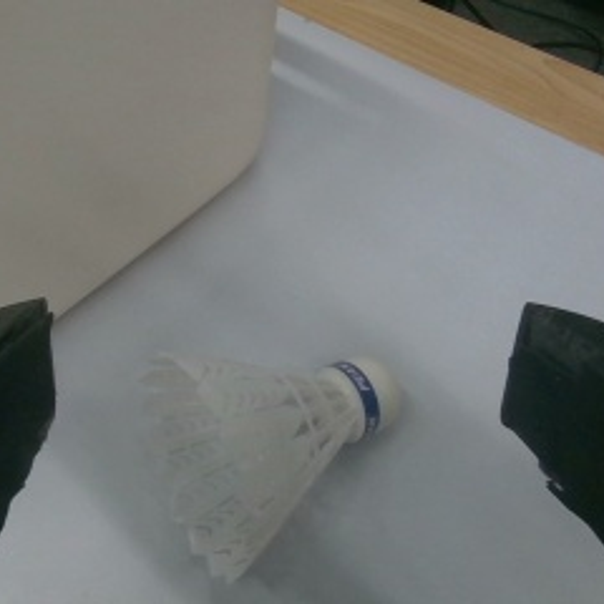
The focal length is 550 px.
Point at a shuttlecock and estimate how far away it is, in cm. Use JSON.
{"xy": [262, 436], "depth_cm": 13.9}
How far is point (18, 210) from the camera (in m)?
0.15
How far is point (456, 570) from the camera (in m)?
0.17
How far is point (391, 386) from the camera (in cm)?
17.9
